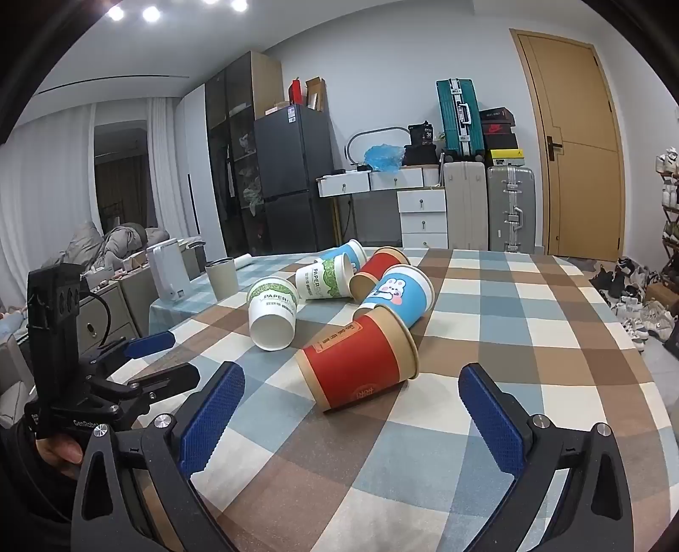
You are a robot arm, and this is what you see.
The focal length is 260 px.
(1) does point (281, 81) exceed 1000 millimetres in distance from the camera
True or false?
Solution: True
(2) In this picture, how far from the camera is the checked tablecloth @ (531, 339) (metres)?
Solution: ~0.250 metres
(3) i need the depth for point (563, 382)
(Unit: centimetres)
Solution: ~17.6 centimetres
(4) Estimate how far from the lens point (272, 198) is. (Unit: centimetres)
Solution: ~220.4 centimetres
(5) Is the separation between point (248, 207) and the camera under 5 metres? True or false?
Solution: True
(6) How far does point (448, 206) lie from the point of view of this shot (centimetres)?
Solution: ~170.2 centimetres
